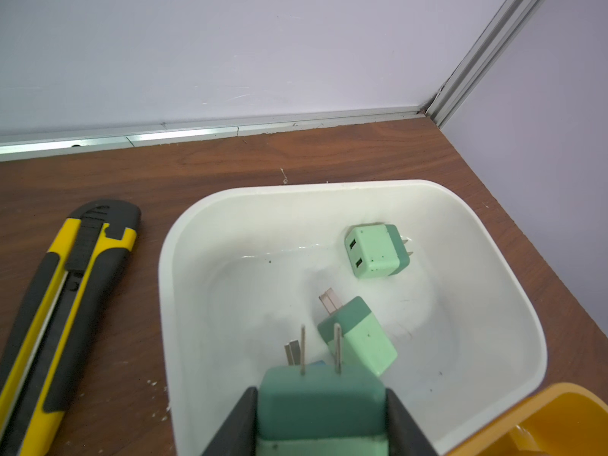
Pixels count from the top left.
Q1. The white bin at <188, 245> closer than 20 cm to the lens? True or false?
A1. true

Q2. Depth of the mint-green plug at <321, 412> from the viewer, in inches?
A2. 2.7 in

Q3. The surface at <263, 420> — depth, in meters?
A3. 0.069 m

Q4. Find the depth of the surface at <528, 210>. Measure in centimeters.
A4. 38.1 cm

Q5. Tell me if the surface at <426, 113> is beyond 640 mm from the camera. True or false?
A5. false

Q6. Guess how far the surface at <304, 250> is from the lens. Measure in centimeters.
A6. 22.1 cm

